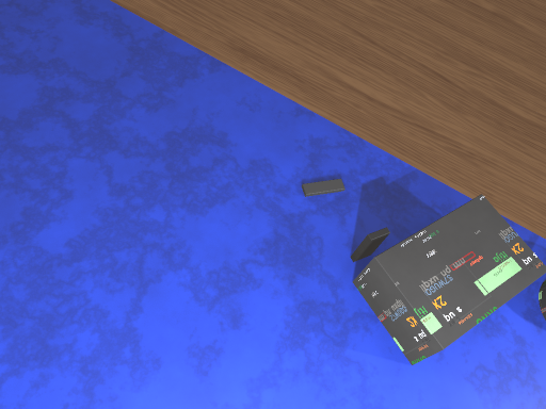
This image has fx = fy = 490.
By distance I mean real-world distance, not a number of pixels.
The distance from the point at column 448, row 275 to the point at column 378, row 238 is 9.1 cm.
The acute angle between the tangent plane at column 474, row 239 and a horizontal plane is 0 degrees.
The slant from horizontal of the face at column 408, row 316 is 90 degrees.
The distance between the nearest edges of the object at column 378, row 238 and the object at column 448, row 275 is 1.8 cm.
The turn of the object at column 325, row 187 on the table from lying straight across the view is 16 degrees.
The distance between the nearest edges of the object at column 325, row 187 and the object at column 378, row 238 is 9.5 cm.
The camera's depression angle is 58 degrees.
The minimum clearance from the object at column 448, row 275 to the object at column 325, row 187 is 11.7 cm.
